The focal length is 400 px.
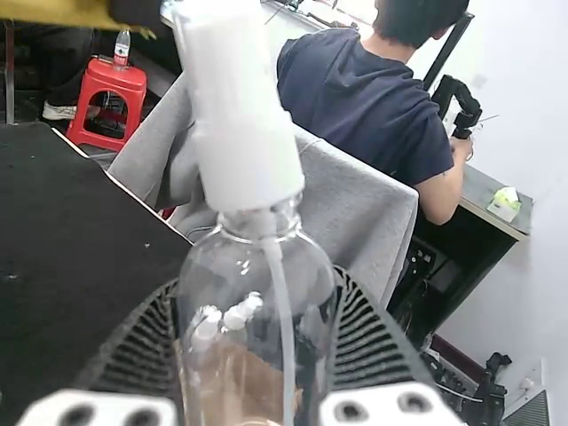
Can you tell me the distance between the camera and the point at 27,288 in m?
0.438

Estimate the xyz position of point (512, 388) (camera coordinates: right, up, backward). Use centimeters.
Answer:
(85.5, -65.6, -147.3)

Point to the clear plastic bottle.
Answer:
[253,333]

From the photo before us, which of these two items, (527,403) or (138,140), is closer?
(138,140)

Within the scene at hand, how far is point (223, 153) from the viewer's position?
95mm

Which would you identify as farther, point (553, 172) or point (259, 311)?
point (553, 172)

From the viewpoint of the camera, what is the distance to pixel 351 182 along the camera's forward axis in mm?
665

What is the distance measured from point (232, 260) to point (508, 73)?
223.1 cm

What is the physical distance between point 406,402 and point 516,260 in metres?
1.895

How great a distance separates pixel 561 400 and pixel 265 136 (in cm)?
147.7

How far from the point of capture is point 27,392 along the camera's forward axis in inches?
13.87

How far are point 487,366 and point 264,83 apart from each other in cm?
190.9

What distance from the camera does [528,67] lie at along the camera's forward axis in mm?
1876

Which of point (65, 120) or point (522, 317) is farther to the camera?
point (65, 120)

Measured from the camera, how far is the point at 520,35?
1869mm

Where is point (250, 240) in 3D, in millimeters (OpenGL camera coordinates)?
(-8, -8, -107)

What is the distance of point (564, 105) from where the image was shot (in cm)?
180.4

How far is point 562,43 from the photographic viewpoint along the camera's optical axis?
1.785 metres
